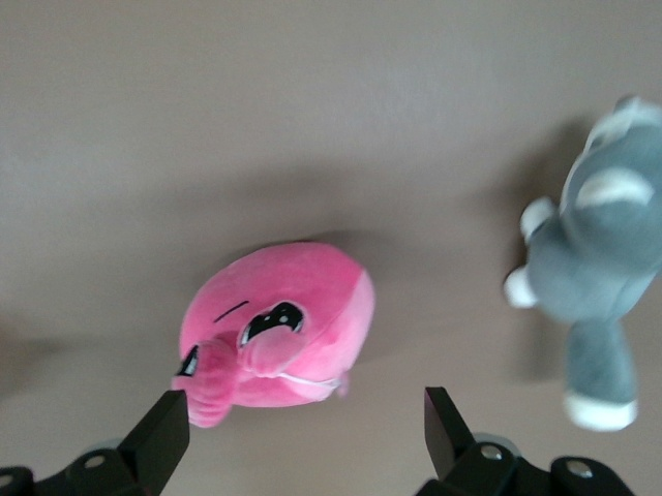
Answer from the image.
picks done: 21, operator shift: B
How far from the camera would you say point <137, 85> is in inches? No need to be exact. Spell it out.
Fifteen inches.
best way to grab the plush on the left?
Close slowly around its rounded body with light force, since it's soft and will squash.
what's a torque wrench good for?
It tightens a fastener to a set torque so it's neither loose nor overtightened.
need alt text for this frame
Two soft plush toys lie on a plain pale surface in front of a two-fingered black gripper.
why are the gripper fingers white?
They're black, not white.
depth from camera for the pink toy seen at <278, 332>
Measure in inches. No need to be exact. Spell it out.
Ten inches.
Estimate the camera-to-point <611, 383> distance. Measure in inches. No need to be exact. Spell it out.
Thirteen inches.
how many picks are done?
21 picks
